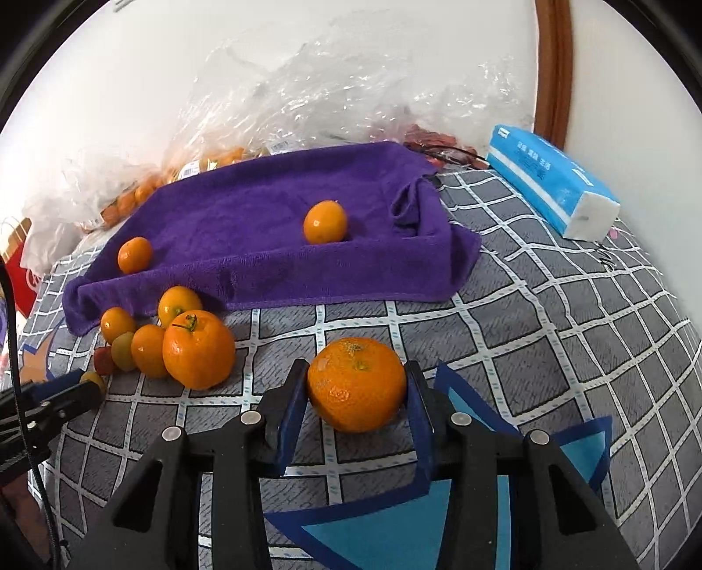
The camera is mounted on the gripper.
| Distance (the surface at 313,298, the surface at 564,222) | 22 cm. |
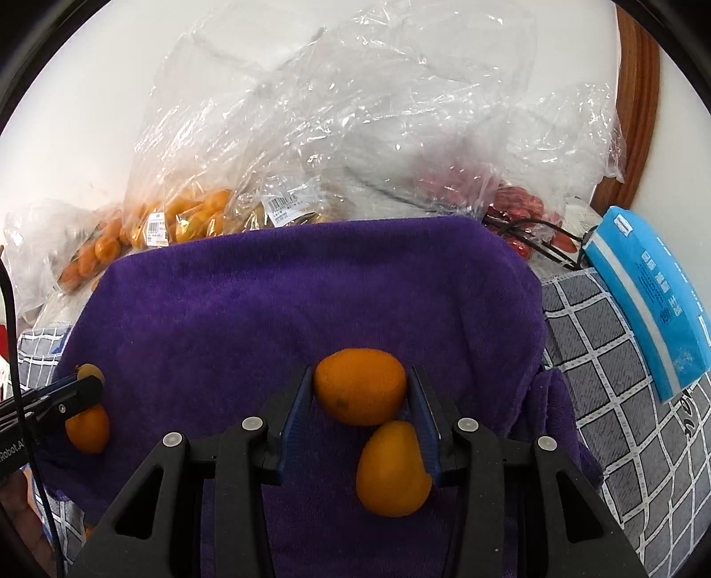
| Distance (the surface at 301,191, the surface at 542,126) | 28 cm. |
